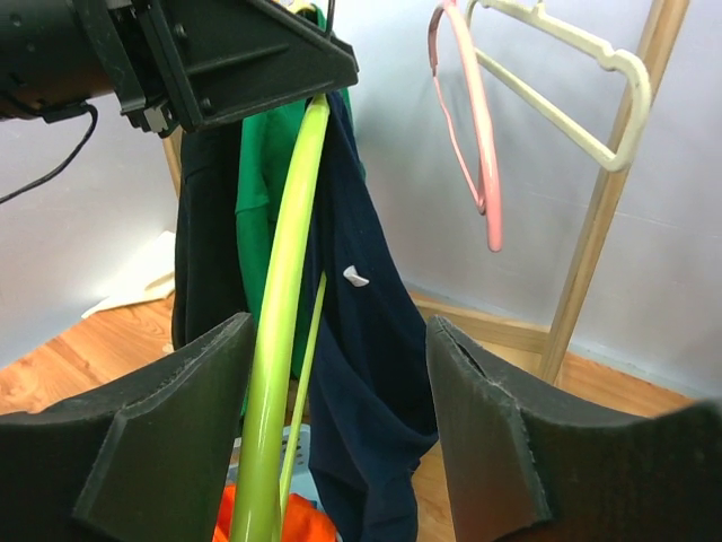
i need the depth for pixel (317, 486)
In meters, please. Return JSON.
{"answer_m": 0.414}
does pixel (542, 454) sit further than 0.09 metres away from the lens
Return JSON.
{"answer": false}
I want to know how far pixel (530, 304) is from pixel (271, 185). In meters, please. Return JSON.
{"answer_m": 0.553}
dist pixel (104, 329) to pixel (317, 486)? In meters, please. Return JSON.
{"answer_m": 0.561}
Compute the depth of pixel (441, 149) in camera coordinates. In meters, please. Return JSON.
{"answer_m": 0.694}
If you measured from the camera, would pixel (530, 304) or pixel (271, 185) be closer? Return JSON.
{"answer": "pixel (271, 185)"}
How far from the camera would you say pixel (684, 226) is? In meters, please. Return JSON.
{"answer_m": 0.553}
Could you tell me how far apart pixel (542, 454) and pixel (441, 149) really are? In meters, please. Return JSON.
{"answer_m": 0.679}
